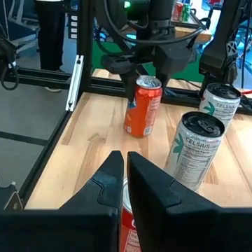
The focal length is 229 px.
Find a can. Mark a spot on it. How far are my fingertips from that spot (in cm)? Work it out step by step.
Where the fingertips would meet: at (129, 163), depth ~ 10.9 cm
Can: at (142, 106), depth ~ 45.0 cm
Forward = object depth - fingertip depth = 45.0 - 10.9 = 34.1 cm
Right of the fingertips ~ 5.8 cm
Down from the fingertips ~ -5.4 cm
Straight-line distance = sqrt(forward**2 + right**2 + down**2) = sqrt(34.1**2 + 5.8**2 + (-5.4)**2) = 35.0 cm
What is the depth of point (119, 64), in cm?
36.9
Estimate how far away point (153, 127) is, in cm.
54.8
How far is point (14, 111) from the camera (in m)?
2.08
